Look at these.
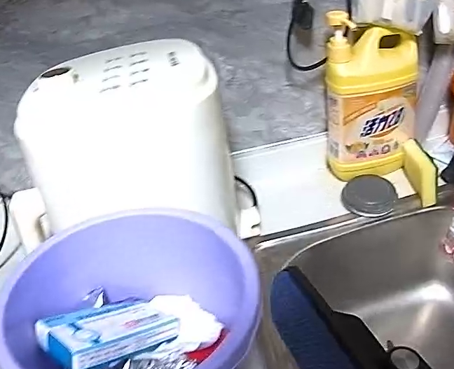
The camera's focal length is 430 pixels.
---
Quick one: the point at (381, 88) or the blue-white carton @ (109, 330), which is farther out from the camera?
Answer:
The point at (381, 88) is deeper.
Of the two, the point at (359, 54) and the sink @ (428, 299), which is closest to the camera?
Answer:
The nearer one is the point at (359, 54).
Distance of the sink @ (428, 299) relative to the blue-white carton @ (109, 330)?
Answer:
524 millimetres or so.
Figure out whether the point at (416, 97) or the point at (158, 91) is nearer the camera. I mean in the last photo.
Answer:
The point at (158, 91), I think.
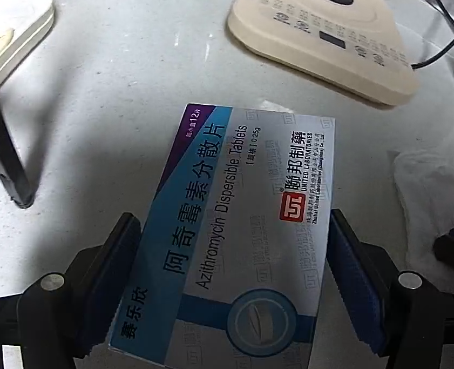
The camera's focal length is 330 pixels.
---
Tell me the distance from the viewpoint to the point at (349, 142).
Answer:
Estimated at 224 millimetres.
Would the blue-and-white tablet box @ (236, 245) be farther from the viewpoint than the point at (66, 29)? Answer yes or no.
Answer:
no
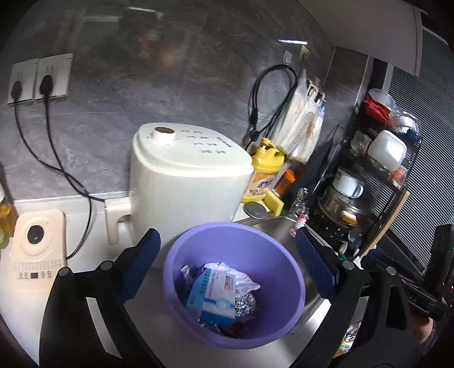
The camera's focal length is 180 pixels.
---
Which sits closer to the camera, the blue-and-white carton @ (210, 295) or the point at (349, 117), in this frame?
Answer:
The nearer one is the blue-and-white carton @ (210, 295).
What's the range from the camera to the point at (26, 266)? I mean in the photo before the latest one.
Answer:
I'd estimate 130 millimetres.
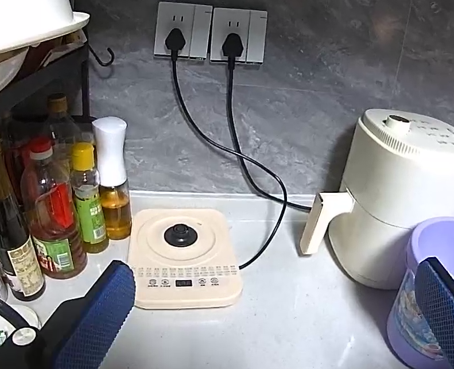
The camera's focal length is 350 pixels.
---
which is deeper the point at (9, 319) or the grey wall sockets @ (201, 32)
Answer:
The grey wall sockets @ (201, 32) is the more distant one.
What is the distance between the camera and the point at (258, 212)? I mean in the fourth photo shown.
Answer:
Roughly 689 millimetres from the viewpoint.
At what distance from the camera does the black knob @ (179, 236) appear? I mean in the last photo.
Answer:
Estimated at 585 millimetres.
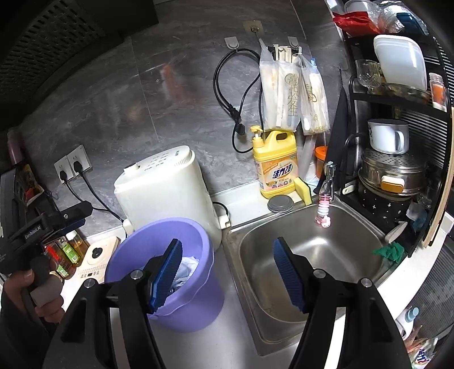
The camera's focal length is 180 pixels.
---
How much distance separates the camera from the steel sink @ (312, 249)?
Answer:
Its depth is about 536 millimetres.
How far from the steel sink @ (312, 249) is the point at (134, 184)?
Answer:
Around 573 millimetres.
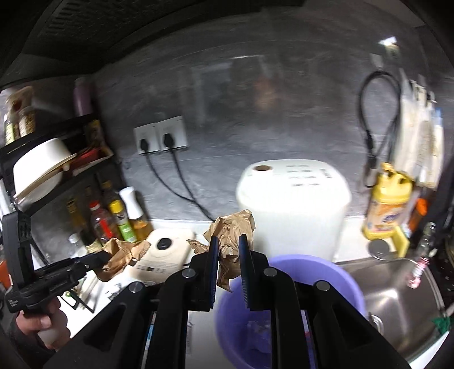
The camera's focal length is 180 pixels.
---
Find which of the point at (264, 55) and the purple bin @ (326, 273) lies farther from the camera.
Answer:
Looks like the point at (264, 55).
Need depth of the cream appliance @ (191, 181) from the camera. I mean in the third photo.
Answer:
About 220 millimetres.
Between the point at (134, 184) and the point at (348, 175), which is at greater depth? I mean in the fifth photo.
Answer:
The point at (348, 175).
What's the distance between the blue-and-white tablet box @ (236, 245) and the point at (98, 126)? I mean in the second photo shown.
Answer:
Approximately 113 millimetres.
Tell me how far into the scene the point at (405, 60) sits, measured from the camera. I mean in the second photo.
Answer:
Roughly 264 millimetres.
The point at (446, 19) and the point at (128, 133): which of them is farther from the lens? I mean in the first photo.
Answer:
The point at (446, 19) is further.
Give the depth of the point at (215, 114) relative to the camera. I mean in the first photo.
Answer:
Around 392 millimetres.
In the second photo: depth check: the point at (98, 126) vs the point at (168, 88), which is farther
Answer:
The point at (168, 88), I'd say.
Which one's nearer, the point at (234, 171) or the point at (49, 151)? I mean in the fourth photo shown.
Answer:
The closer one is the point at (49, 151).
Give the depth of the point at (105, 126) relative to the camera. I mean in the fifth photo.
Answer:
420 millimetres from the camera.
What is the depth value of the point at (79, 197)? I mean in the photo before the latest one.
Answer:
That's 488 millimetres.
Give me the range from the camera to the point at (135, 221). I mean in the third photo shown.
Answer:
About 284 millimetres from the camera.
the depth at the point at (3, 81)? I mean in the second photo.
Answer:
Its depth is about 171 millimetres.
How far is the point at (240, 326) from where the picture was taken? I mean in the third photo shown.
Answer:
Estimated at 221 millimetres.
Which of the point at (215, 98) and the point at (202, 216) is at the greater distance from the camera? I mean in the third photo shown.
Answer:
The point at (215, 98) is more distant.
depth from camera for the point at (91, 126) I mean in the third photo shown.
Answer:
It's roughly 276 millimetres from the lens.
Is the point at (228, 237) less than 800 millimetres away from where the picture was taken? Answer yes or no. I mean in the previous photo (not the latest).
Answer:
yes
